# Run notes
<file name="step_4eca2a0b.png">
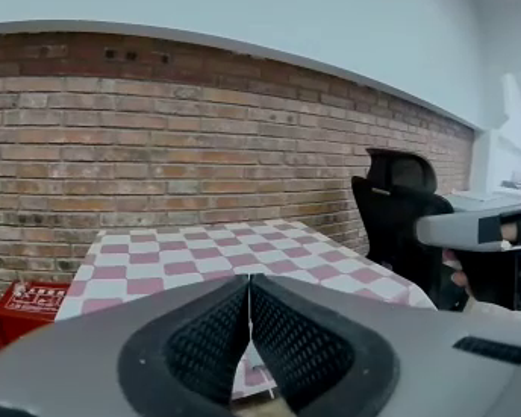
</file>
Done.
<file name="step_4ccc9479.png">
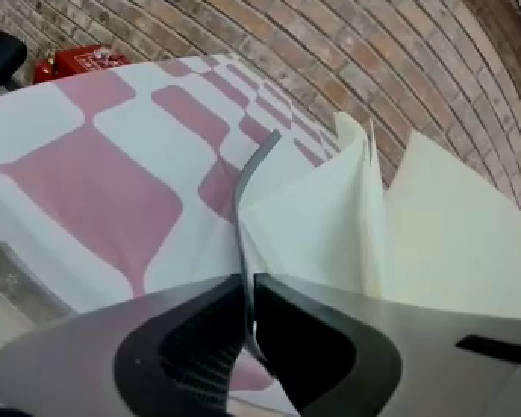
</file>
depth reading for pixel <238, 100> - 31.0 cm
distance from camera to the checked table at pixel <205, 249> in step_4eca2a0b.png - 70.2 cm
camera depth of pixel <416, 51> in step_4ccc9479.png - 43.9 cm
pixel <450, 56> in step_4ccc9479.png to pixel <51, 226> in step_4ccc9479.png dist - 80.0 cm
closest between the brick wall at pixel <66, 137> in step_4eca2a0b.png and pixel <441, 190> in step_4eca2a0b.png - the brick wall at pixel <66, 137> in step_4eca2a0b.png
